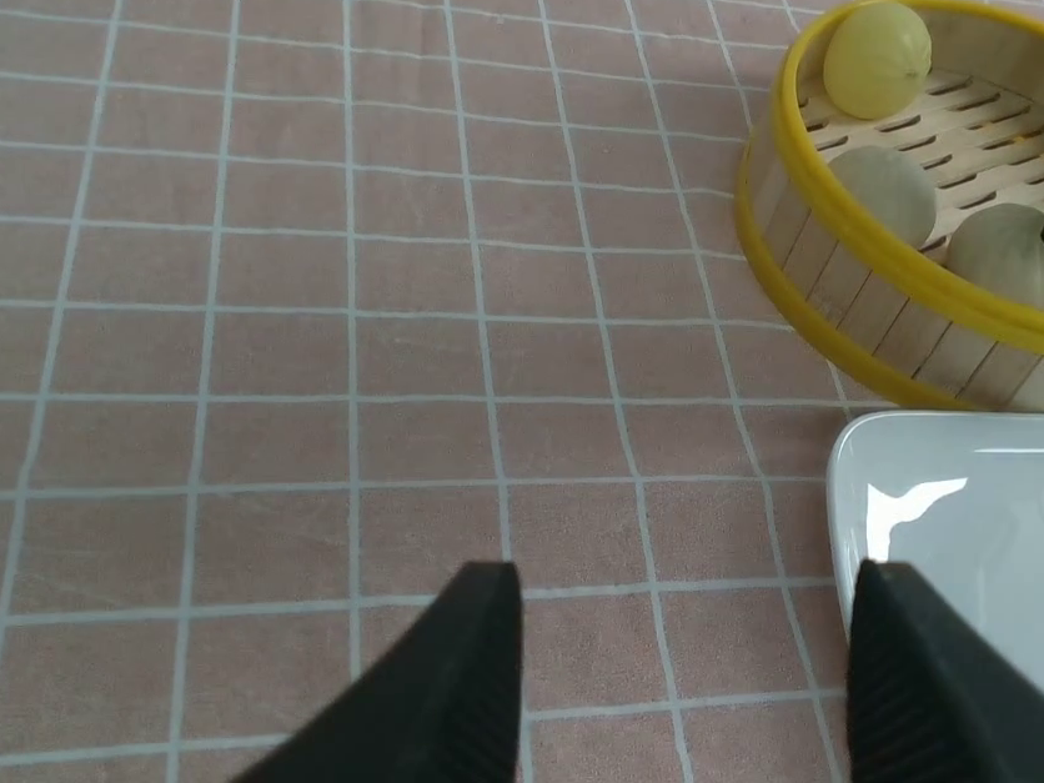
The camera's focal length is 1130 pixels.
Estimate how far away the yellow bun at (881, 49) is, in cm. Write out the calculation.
Real span ≈ 5.4 cm
Endpoints: (858, 118), (897, 3)
Span in the image = √((897 − 858)² + (118 − 3)²) = 121 px
Distance from the camera = focal length × real span ÷ span in the image = 1130 × 5.4 ÷ 121 = 50.4 cm
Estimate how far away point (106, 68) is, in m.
0.452
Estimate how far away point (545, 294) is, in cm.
44.0
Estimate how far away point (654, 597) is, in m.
0.368
